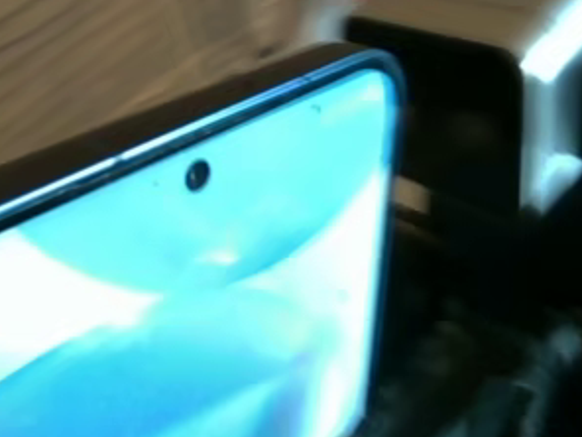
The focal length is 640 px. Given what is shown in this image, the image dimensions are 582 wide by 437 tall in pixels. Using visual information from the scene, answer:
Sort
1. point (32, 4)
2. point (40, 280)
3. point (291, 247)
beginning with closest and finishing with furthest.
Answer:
point (40, 280) → point (291, 247) → point (32, 4)

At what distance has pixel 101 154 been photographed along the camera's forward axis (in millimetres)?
63

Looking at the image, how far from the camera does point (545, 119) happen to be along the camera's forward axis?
0.115 meters

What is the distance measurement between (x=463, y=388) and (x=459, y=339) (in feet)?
0.043

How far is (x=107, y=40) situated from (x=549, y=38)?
199mm

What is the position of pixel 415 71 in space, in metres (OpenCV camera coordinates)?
(0.023, -0.028, 0.125)

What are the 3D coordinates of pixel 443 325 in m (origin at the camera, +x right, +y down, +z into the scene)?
(0.032, 0.023, 0.140)

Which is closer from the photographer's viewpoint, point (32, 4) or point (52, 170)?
point (52, 170)

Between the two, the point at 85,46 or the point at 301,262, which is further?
the point at 85,46

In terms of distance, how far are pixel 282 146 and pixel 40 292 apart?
3.2 centimetres

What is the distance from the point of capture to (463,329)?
5.48 inches

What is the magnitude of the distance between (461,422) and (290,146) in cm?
7.0

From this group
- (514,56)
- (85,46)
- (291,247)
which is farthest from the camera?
(85,46)

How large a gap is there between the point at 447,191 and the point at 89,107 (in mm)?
169

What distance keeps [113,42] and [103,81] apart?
1.8 centimetres

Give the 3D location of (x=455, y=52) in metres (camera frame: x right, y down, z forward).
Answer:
(0.028, -0.029, 0.116)

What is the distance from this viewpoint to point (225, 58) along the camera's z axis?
385mm

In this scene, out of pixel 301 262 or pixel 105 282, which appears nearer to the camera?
pixel 105 282

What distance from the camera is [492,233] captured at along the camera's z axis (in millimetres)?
135

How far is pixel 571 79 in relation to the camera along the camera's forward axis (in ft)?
0.376

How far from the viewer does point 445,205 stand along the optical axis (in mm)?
141

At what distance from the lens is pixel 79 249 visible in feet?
0.202

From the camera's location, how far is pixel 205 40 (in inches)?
14.06
